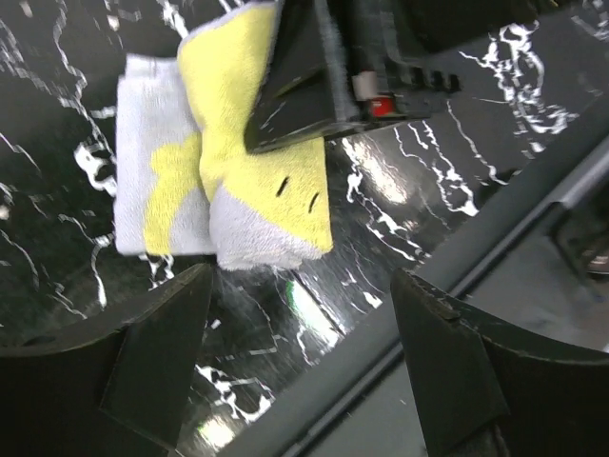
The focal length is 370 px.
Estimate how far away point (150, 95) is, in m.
0.234
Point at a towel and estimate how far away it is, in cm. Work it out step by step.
Location: (162, 205)
Endpoints: (149, 58), (166, 253)
Size in the image = sqrt((166 - 149)^2 + (253 - 58)^2) = 196 px
Physical size: about 12.8 cm
Distance from the camera = focal length * physical size / size in the image = 370 * 12.8 / 196 = 24.2 cm
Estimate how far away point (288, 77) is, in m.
0.167
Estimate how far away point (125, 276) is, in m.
0.228
